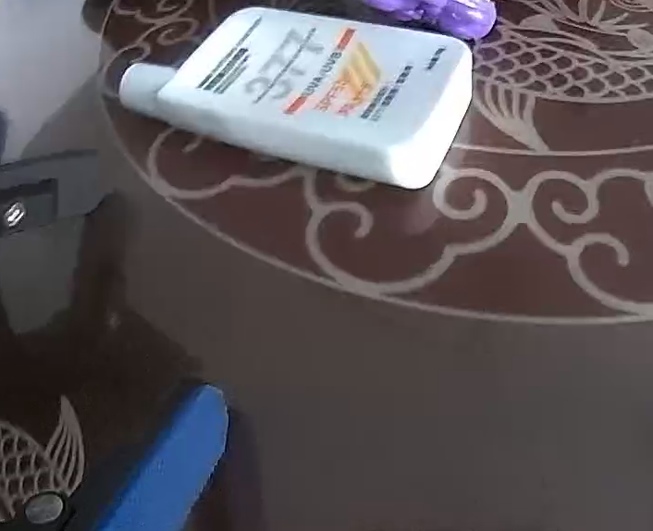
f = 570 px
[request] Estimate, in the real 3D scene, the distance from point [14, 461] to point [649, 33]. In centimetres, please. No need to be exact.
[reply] About 25 centimeters.
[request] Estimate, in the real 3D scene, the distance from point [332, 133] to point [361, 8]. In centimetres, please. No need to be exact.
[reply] About 9 centimeters.
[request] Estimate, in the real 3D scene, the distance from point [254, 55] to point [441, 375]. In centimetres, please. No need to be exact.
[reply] About 11 centimeters.
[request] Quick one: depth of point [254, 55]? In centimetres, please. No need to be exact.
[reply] About 17 centimeters.
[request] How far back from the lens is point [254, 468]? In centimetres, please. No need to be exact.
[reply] About 12 centimeters.
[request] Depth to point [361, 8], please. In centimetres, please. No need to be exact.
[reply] About 20 centimeters.
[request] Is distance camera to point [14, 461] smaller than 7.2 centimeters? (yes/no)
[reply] No.
